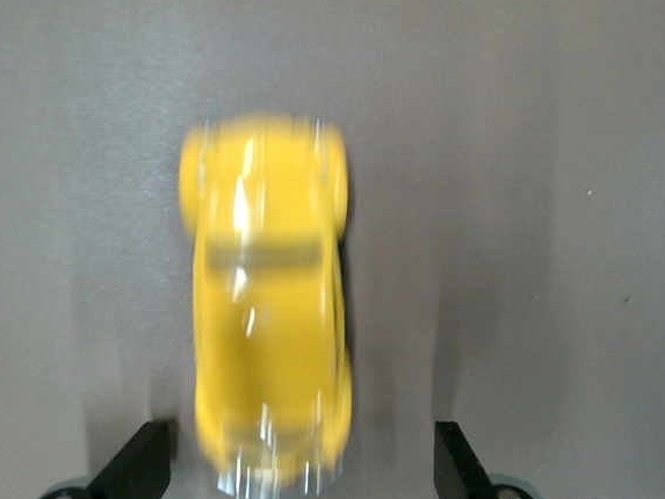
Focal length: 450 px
Prompt: Give the depth of the spot at pixel x=208, y=493 relative to the camera. Round it. Reply in plain English.
Response: Looking through the camera, the spot at pixel x=208, y=493 is about 15 cm away.

Prompt: How much distance separates the camera from the spot at pixel x=382, y=171? Round it. Reply in plain English.
Response: The range from the camera to the spot at pixel x=382, y=171 is 15 cm.

Prompt: Tell me how far it is between the spot at pixel x=434, y=23 and the spot at pixel x=320, y=461. Round it. Reply in plain English.
Response: As the crow flies, the spot at pixel x=434, y=23 to the spot at pixel x=320, y=461 is 14 cm.

Prompt: Estimate the camera's range to the spot at pixel x=339, y=240. Round it. Reply in plain English.
Response: The spot at pixel x=339, y=240 lies at roughly 14 cm from the camera.

Prompt: Depth reading at the spot at pixel x=320, y=461? Round it. Reply in plain English.
Response: The estimated depth of the spot at pixel x=320, y=461 from the camera is 13 cm.

Prompt: What is the true 3D distance from the spot at pixel x=208, y=493 to the spot at pixel x=170, y=77? Round it. Reply in plain English.
Response: The actual distance between the spot at pixel x=208, y=493 and the spot at pixel x=170, y=77 is close to 13 cm.

Prompt: How far does the camera sit from the spot at pixel x=170, y=77? Round it. Reply in plain English.
Response: Along the camera's viewing axis, the spot at pixel x=170, y=77 is 14 cm out.

Prompt: For this image, is the spot at pixel x=434, y=23 less than 33 cm away from the camera? Write 1 for yes and 0 for no.
Response: 1

